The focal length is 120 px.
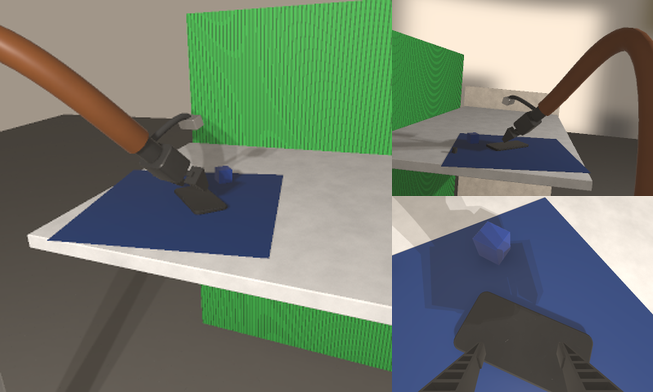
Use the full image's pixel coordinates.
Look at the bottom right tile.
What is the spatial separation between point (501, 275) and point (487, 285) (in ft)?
0.08

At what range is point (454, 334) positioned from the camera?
0.464 ft

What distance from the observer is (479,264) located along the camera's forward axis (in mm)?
173

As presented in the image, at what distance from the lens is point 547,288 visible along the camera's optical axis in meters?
0.17

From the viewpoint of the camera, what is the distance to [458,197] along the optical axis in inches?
8.36

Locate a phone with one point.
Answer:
(520, 340)

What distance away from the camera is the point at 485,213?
20.5 cm

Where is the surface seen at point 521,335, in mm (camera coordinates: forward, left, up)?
(139, 1, -48)

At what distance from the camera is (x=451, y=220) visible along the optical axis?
0.639ft

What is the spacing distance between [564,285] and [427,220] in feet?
0.77

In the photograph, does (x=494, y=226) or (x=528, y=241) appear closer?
(x=494, y=226)

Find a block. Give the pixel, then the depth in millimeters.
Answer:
[493, 242], 147 millimeters

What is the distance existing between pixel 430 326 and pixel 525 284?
0.13 meters

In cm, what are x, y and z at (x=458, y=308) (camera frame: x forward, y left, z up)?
(15.1, 8.0, -1.8)

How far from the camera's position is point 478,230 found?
19.2cm

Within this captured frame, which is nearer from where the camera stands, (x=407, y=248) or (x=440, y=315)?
(x=440, y=315)

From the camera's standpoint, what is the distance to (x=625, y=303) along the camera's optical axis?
172 millimetres

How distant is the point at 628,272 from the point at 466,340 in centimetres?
25.0

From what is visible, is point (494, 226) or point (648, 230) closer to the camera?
point (494, 226)
